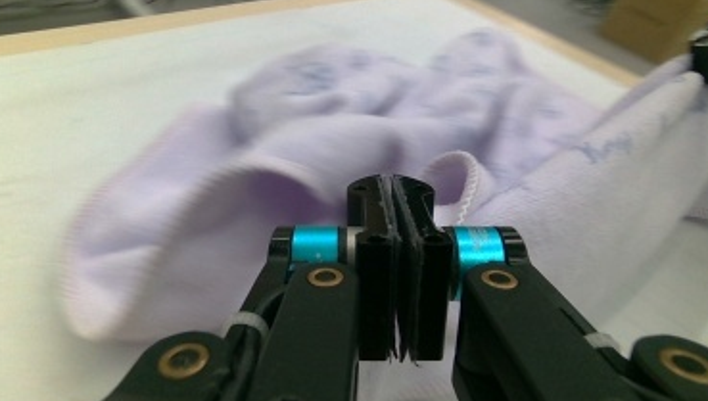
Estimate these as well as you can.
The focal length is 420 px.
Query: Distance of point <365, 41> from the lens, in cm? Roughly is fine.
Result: 38
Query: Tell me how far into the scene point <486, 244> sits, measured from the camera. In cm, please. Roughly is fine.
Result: 8
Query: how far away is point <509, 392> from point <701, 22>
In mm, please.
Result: 2988
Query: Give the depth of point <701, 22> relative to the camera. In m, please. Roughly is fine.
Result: 2.22
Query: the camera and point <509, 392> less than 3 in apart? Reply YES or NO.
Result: YES
